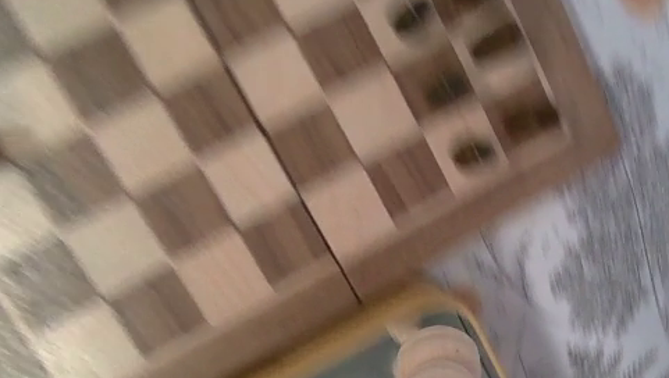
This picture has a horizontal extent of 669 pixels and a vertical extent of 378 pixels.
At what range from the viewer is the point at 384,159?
0.26m

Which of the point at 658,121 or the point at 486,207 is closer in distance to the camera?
the point at 486,207

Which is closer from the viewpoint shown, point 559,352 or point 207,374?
point 207,374

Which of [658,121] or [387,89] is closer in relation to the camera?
[387,89]

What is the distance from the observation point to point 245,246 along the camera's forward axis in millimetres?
258

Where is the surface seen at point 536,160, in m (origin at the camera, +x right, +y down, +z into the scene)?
(0.092, -0.013, 0.264)

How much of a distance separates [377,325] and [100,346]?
11.4 cm

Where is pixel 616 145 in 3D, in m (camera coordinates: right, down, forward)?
(0.133, -0.021, 0.266)

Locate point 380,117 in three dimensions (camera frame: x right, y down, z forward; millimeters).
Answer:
(20, -30, 259)

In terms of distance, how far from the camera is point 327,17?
10.09 inches

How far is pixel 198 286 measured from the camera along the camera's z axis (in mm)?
258

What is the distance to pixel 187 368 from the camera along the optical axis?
25.9cm

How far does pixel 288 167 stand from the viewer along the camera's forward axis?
25.8 cm

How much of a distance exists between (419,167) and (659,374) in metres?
0.18

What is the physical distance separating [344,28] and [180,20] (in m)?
0.06

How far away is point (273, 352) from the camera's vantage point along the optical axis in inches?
10.26

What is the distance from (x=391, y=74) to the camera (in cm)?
25.9

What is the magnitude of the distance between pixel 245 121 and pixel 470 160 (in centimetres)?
9.7

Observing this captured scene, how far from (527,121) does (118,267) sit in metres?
0.18

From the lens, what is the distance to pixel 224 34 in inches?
10.02
